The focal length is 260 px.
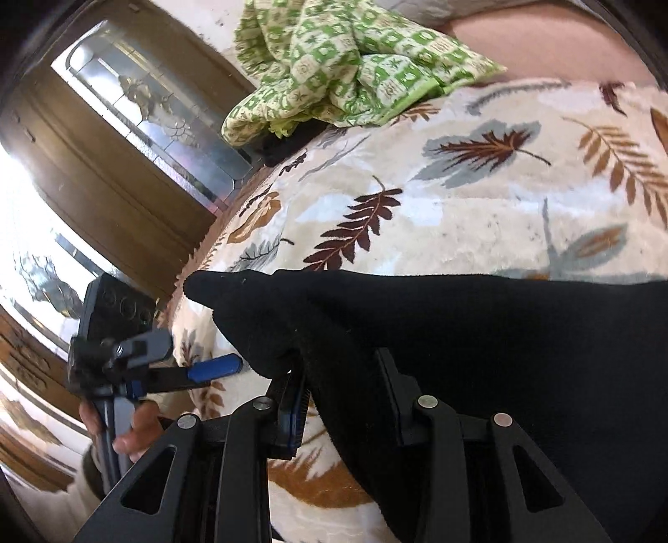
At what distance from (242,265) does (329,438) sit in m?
0.286

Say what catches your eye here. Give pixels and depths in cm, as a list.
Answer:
- green patterned cloth [347,67]: 34.6 cm
- leaf-print blanket [459,201]: 19.2 cm

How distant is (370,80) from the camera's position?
0.347m

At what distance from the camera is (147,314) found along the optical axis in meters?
0.216

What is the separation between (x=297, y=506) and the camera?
12.7 centimetres

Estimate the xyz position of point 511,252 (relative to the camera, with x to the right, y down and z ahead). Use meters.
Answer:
(0.113, -0.023, 0.142)

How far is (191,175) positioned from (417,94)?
0.919 metres

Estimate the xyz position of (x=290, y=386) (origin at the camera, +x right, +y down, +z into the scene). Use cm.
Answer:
(-1.9, 3.8, 9.3)

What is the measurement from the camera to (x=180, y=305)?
19.18 inches

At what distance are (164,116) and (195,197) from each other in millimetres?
411

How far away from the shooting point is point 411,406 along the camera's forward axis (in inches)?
3.12

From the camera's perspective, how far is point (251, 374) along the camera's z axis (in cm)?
21.8

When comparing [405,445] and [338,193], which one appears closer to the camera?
[405,445]

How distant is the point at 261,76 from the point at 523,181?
65.0 cm

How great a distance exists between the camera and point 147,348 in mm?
115

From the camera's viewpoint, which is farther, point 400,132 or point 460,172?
point 400,132

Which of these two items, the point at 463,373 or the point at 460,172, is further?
the point at 460,172

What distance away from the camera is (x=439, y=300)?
131mm
